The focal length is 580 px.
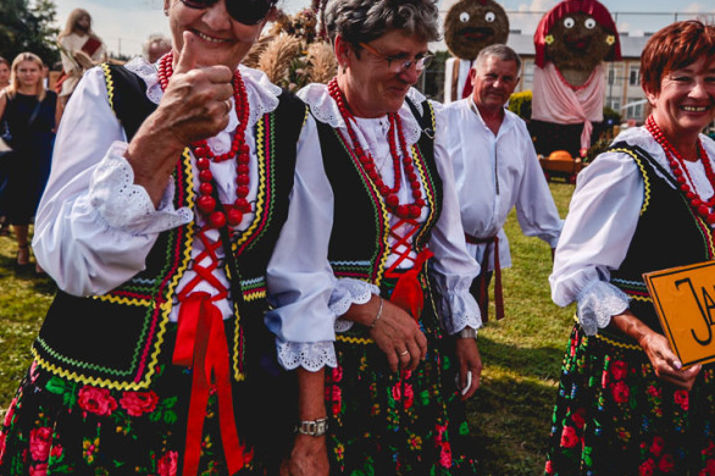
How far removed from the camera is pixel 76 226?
116 centimetres

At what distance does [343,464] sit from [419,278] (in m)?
0.63

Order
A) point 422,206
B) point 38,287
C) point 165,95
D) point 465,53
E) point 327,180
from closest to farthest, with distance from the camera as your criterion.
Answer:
point 165,95 < point 327,180 < point 422,206 < point 38,287 < point 465,53

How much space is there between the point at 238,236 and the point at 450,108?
3040mm

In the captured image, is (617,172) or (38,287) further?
(38,287)

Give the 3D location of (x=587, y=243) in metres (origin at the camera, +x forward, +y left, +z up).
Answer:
(2.26, -0.86, -0.01)

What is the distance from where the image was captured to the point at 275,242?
5.25 feet

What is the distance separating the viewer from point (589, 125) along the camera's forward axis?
14.3 m

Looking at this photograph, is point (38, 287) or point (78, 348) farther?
point (38, 287)

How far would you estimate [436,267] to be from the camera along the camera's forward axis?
2.18 metres

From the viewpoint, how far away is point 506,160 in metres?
4.00

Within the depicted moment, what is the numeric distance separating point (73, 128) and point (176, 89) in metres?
0.33

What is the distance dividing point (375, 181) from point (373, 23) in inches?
20.3

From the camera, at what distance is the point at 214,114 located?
3.75 feet

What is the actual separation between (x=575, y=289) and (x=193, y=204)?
1.53 m

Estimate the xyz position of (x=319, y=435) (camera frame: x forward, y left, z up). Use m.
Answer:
(1.62, 0.11, -0.53)

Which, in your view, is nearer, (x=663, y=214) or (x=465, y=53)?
(x=663, y=214)

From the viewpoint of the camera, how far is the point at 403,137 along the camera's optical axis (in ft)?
6.88

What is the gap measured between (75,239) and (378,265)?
3.27 ft

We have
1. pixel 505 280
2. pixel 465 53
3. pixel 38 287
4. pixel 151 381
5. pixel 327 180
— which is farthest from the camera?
pixel 465 53

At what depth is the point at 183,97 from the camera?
1.12 meters

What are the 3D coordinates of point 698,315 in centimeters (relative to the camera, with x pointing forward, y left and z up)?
(202, -113, -25)

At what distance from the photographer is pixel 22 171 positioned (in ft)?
17.8
